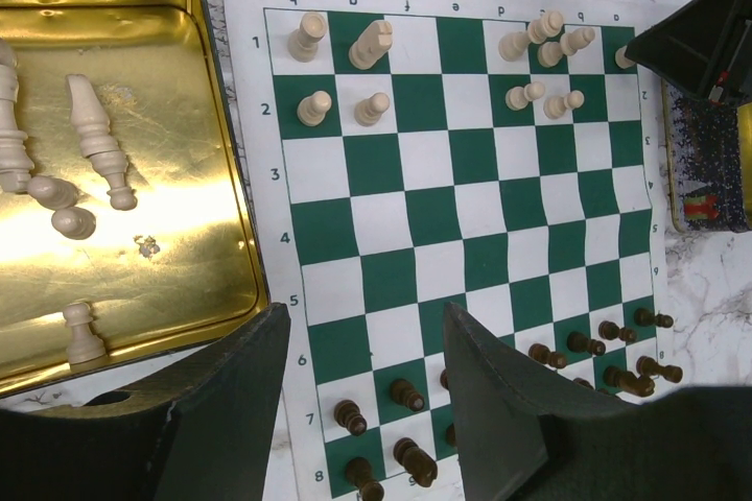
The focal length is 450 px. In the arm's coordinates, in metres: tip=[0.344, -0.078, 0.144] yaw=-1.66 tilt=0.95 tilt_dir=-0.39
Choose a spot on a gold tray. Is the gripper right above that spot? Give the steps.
Gold tray: pixel (171, 296)
Spot straight below the gripper: (290, 291)
Gap right in the image ≈ -0.063 m
Gap up in the image ≈ -0.001 m
Image right, in the arm's axes = (cos(yaw), sin(yaw)) = (cos(-1.66), sin(-1.66)) = (-0.089, -0.996)
Image up, in the arm's axes = (-sin(yaw), cos(yaw)) = (0.996, -0.089)
Move = gap right × image right + gap up × image up = -0.063 × (-0.089, -0.996) + (-0.001) × (0.996, -0.089) = (0.005, 0.063) m
New position = tip + move = (0.344, -0.078) + (0.005, 0.063) = (0.349, -0.015) m
Length of the move = √(0.005² + 0.063²) = 0.063 m
Lined up (within 0.02 m)? 0.063 ≥ 0.02, so no
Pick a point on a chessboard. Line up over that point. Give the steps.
Chessboard: pixel (482, 206)
Spot straight below the gripper: (290, 291)
Gap right in the image ≈ 0.132 m
Gap up in the image ≈ 0.057 m
Image right, in the arm's axes = (cos(yaw), sin(yaw)) = (cos(-1.66), sin(-1.66)) = (-0.089, -0.996)
Image up, in the arm's axes = (-sin(yaw), cos(yaw)) = (0.996, -0.089)
Move = gap right × image right + gap up × image up = 0.132 × (-0.089, -0.996) + 0.057 × (0.996, -0.089) = (0.045, -0.137) m
New position = tip + move = (0.344, -0.078) + (0.045, -0.137) = (0.389, -0.215) m
Length of the move = √(0.045² + (-0.137)²) = 0.144 m
Already lined up (within 0.02 m)? 0.144 ≥ 0.02, so no
